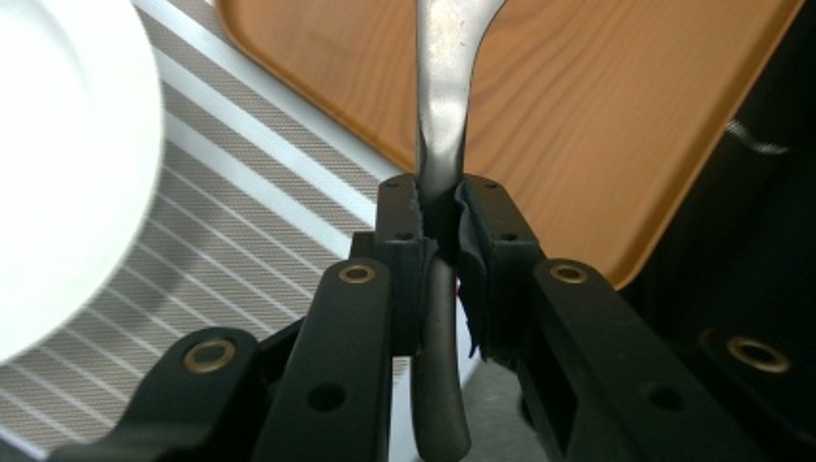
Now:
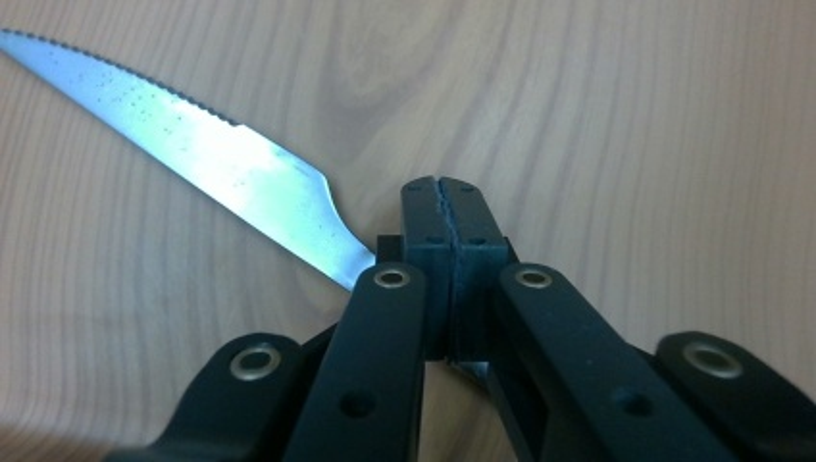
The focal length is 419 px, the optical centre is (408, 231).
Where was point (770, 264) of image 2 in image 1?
[637, 173]
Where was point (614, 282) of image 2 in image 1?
[569, 148]
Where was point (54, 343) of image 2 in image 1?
[319, 53]
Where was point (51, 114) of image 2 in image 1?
out of view
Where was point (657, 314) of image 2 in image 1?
[581, 170]
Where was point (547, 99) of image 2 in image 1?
[576, 55]
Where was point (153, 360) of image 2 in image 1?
[359, 82]
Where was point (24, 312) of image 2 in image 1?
[310, 33]
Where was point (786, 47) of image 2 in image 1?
[688, 85]
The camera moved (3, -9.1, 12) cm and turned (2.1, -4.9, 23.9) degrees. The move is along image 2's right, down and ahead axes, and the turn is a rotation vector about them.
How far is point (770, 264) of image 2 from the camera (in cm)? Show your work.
Same point in image 1: (637, 173)
Lens distortion: small
Corrected for the turn = (637, 173) rotated by (-2.1, 4.9, -23.9) degrees = (640, 87)
Shift in y = 87 − 264 = -177 px
Pixels from centre = 87 − 231 = -144 px
Depth = (focal length × move down − pixels from centre × move ahead) ÷ shift = (419 × (-9.1) − (-144) × 12) ÷ (-177) = (-3812.9 − (-1728)) ÷ (-177) = -2084.9 ÷ (-177) = 11.8 cm
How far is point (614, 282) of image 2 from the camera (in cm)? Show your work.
Same point in image 1: (569, 148)
Lens distortion: small
Corrected for the turn = (569, 148) rotated by (-2.1, 4.9, -23.9) degrees = (563, 94)
Shift in y = 94 − 282 = -188 px
Pixels from centre = 94 − 231 = -137 px
Depth = (focal length × move down − pixels from centre × move ahead) ÷ shift = (419 × (-9.1) − (-137) × 12) ÷ (-188) = (-3812.9 − (-1644)) ÷ (-188) = -2168.9 ÷ (-188) = 11.5 cm
